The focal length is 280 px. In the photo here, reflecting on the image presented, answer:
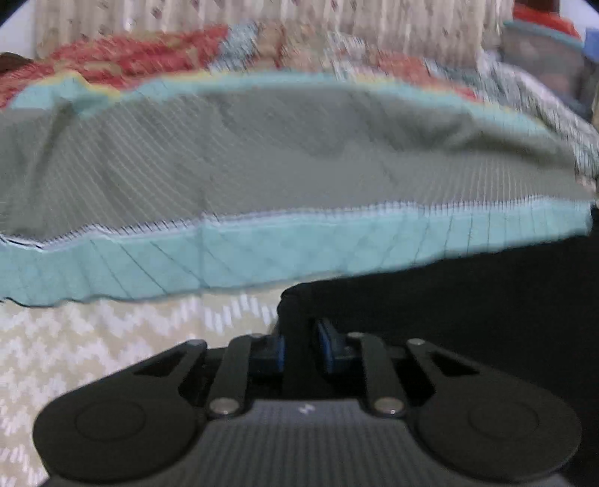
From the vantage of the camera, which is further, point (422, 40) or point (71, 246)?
point (422, 40)

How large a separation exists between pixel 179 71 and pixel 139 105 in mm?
251

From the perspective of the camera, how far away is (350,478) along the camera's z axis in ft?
0.127

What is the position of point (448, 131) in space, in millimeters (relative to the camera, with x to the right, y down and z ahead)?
(234, -208, 385)

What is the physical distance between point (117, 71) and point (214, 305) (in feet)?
1.949

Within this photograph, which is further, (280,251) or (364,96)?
(364,96)

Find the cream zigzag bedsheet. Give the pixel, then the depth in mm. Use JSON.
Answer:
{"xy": [75, 344], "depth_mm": 142}

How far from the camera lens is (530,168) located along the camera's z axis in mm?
420

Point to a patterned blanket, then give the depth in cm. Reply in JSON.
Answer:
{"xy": [131, 60], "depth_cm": 43.5}

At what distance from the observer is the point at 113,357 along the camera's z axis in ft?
0.462

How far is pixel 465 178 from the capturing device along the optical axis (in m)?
0.367

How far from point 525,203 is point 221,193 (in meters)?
0.440

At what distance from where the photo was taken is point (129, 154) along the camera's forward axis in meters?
0.277

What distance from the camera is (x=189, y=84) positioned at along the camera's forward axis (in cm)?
33.2

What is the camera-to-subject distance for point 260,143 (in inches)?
12.96

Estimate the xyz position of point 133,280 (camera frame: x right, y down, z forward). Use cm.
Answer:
(-13.8, 1.8, 19.0)

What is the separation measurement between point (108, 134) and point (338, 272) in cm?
34.7

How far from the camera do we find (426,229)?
0.264m

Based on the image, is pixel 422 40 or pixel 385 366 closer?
pixel 385 366
